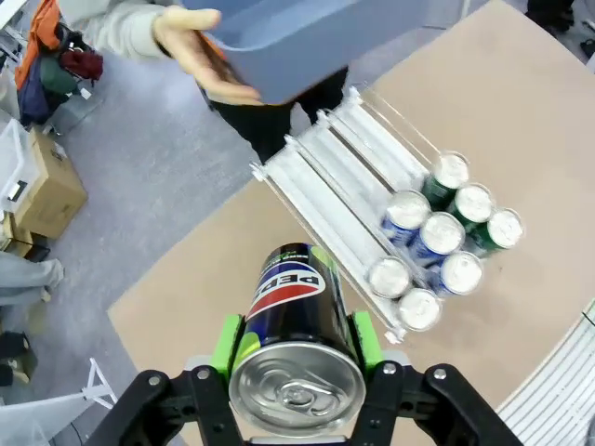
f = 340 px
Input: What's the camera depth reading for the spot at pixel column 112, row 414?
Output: 7.8 cm.
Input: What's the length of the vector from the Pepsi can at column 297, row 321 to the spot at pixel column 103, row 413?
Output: 194.3 cm.
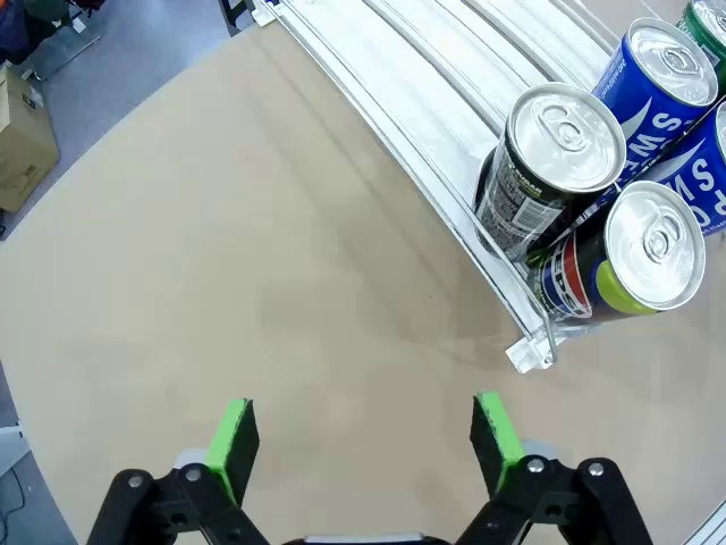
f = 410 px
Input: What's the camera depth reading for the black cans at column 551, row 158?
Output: 14.4 cm.
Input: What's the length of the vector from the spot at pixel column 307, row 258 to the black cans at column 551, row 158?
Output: 17.8 cm.
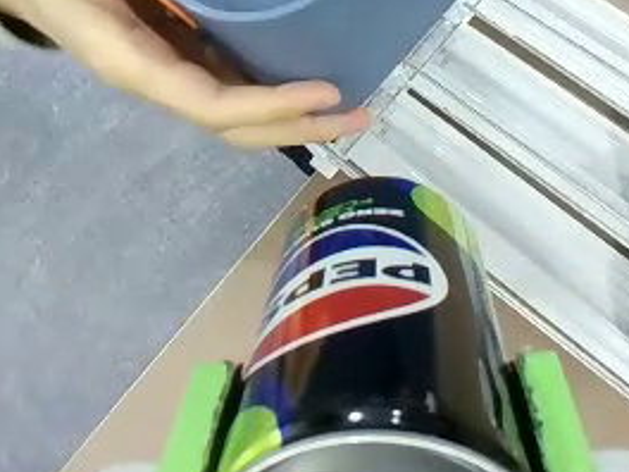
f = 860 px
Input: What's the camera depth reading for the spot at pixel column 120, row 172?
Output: 172.6 cm.
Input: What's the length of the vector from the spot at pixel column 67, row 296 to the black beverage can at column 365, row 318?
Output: 163.2 cm.
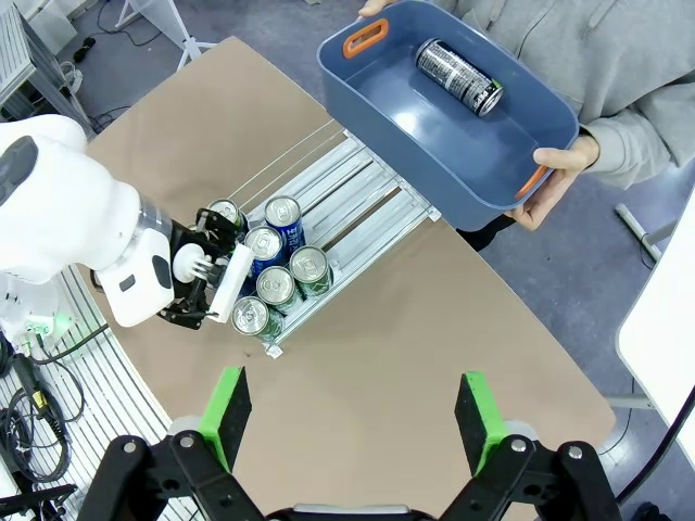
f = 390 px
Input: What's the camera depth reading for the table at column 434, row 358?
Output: 62.3 cm.
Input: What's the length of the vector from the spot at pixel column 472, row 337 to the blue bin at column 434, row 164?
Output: 34.8 cm.
